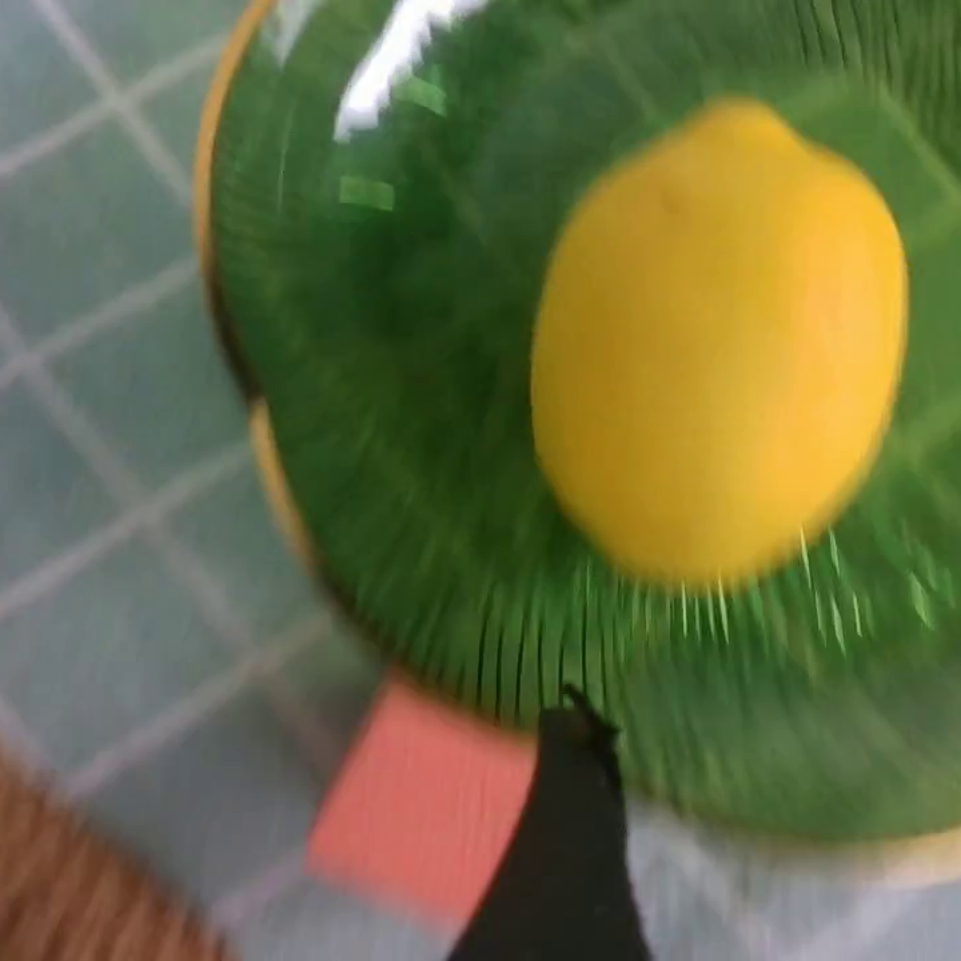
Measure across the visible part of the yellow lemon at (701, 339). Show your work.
Actual size ≈ 6.2 cm
Opposite edges: (541, 305), (897, 382)
Size in pixels = √((897 − 541)² + (382 − 305)²) = 364 px
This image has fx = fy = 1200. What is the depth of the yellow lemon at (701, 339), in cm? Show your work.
Distance from the camera = focal length × actual size / size in pixels = 1200 × 6.2 / 364 = 20.4 cm
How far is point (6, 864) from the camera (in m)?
0.200
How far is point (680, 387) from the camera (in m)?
0.197
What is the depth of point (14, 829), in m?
0.210
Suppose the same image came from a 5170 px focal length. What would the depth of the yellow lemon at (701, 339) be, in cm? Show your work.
Distance from the camera = focal length × actual size / size in pixels = 5170 × 6.2 / 364 = 88.1 cm
